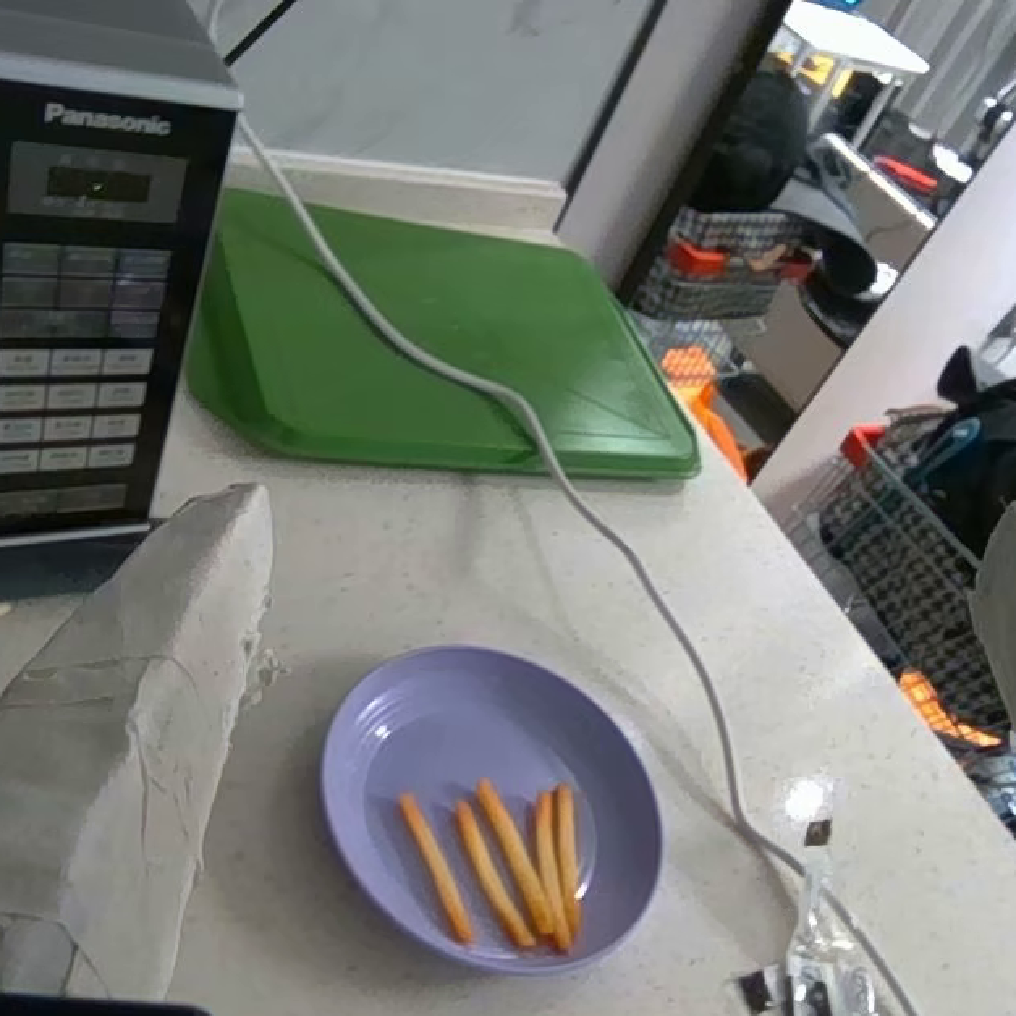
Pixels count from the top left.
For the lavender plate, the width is 0.194 m.
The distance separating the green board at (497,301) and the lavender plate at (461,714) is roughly 0.410 m.
